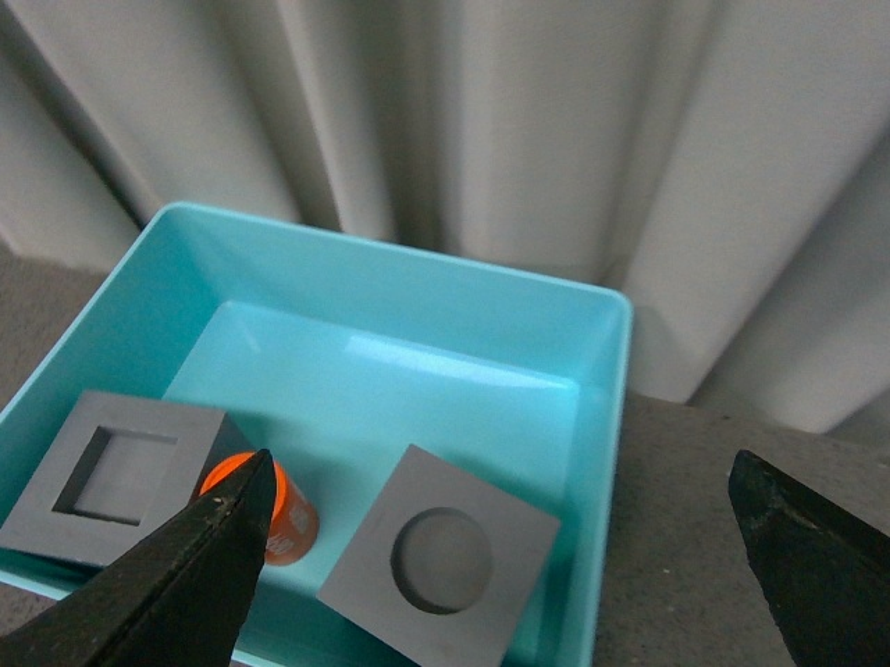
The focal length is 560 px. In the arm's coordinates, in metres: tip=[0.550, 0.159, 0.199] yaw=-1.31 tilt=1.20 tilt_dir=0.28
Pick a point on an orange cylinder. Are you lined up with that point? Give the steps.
Orange cylinder: pixel (295, 517)
Spot straight below the gripper: (476, 654)
Gap right in the image ≈ -0.100 m
Gap up in the image ≈ 0.071 m
Image right, in the arm's axes = (cos(yaw), sin(yaw)) = (cos(-1.31), sin(-1.31)) = (0.258, -0.966)
Image up, in the arm's axes = (-sin(yaw), cos(yaw)) = (0.966, 0.258)
Move = gap right × image right + gap up × image up = -0.100 × (0.258, -0.966) + 0.071 × (0.966, 0.258) = (0.043, 0.115) m
Target = tip + move = (0.550, 0.159) + (0.043, 0.115) = (0.593, 0.274) m
Length of the move = √(0.043² + 0.115²) = 0.123 m
Lined up (within 0.02 m)? 0.123 ≥ 0.02, so no
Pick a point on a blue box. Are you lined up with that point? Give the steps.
Blue box: pixel (348, 348)
Spot straight below the gripper: (476, 654)
Gap right in the image ≈ -0.093 m
Gap up in the image ≈ 0.221 m
Image right, in the arm's axes = (cos(yaw), sin(yaw)) = (cos(-1.31), sin(-1.31)) = (0.258, -0.966)
Image up, in the arm's axes = (-sin(yaw), cos(yaw)) = (0.966, 0.258)
Move = gap right × image right + gap up × image up = -0.093 × (0.258, -0.966) + 0.221 × (0.966, 0.258) = (0.189, 0.147) m
Target = tip + move = (0.550, 0.159) + (0.189, 0.147) = (0.739, 0.306) m
Length of the move = √(0.189² + 0.147²) = 0.239 m
Lined up (within 0.02 m)? 0.239 ≥ 0.02, so no
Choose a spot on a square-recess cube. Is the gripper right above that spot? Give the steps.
Square-recess cube: pixel (125, 464)
Spot straight below the gripper: (476, 654)
Gap right in the image ≈ -0.196 m
Gap up in the image ≈ 0.094 m
Image right, in the arm's axes = (cos(yaw), sin(yaw)) = (cos(-1.31), sin(-1.31)) = (0.258, -0.966)
Image up, in the arm's axes = (-sin(yaw), cos(yaw)) = (0.966, 0.258)
Move = gap right × image right + gap up × image up = -0.196 × (0.258, -0.966) + 0.094 × (0.966, 0.258) = (0.040, 0.214) m
Target = tip + move = (0.550, 0.159) + (0.040, 0.214) = (0.590, 0.373) m
Length of the move = √(0.040² + 0.214²) = 0.218 m
Lined up (within 0.02 m)? 0.218 ≥ 0.02, so no
